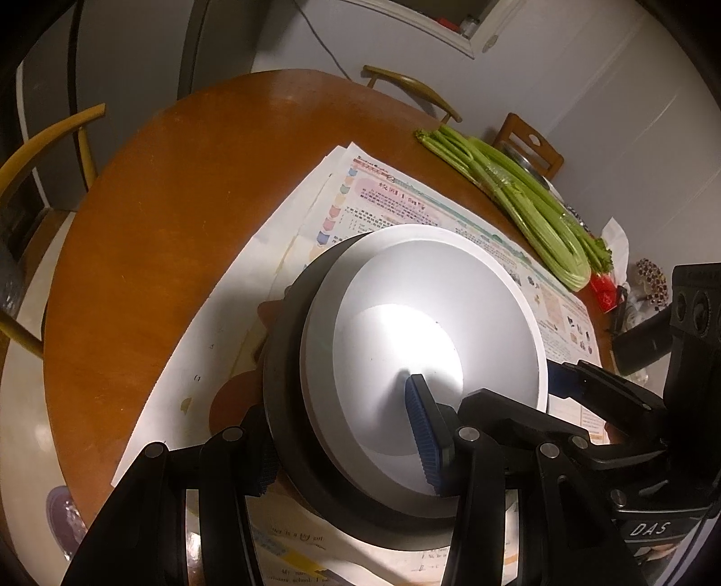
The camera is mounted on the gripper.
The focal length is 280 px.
The real-world distance between the round wooden table at pixel (158, 203) and the white bowl at pixel (428, 316) is approximately 21.9 cm.
Between the white bowl at pixel (428, 316) and the wider dark metal bowl at pixel (289, 361), the one that lies farther from the camera is the white bowl.
The distance separating the spot at pixel (350, 350) and the wider dark metal bowl at pixel (289, 361) is roughly 3.5 cm.
Checking the spot at pixel (320, 540) against the spot at pixel (264, 207), the farther from the camera turns out to be the spot at pixel (264, 207).
Of the round wooden table at pixel (158, 203) and the spot at pixel (329, 88), the one in front from the camera's view is the round wooden table at pixel (158, 203).
